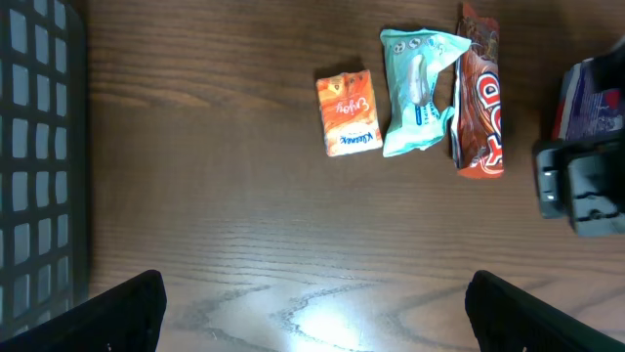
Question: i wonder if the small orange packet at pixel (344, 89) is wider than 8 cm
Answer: no

